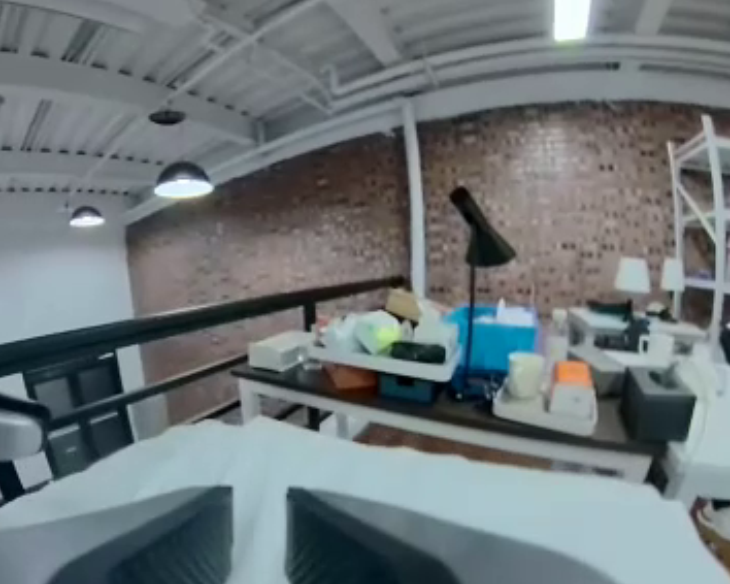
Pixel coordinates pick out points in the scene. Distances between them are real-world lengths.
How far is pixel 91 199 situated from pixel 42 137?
8.477 feet

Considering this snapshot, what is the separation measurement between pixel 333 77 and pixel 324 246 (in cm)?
161.8

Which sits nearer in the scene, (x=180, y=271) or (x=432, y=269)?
(x=432, y=269)

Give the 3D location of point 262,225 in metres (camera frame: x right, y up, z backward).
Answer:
(-1.195, 0.830, -3.635)

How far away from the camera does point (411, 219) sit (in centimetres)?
296.9

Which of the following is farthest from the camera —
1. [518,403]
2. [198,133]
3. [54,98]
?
[198,133]

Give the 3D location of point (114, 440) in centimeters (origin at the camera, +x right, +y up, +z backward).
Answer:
(-465.9, -284.0, -417.8)

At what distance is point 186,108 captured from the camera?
8.336 feet

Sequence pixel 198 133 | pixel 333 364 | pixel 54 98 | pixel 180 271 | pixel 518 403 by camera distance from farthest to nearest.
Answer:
1. pixel 180 271
2. pixel 198 133
3. pixel 54 98
4. pixel 333 364
5. pixel 518 403

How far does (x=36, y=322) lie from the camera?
3235 mm

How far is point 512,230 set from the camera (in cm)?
262.0

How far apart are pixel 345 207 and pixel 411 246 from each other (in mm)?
781

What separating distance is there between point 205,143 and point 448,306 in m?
3.633

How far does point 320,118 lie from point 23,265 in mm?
5124

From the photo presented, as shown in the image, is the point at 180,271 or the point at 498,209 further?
the point at 180,271

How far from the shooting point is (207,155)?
397.1cm

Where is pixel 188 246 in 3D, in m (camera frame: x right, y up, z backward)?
(-2.630, 0.778, -4.243)

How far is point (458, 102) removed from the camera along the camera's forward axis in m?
2.653

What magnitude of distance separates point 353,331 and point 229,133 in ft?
10.598

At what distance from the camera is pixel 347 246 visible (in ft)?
10.595

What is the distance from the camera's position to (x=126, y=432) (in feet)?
14.186

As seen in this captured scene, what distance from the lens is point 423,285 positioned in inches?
111.18

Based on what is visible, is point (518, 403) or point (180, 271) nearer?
point (518, 403)
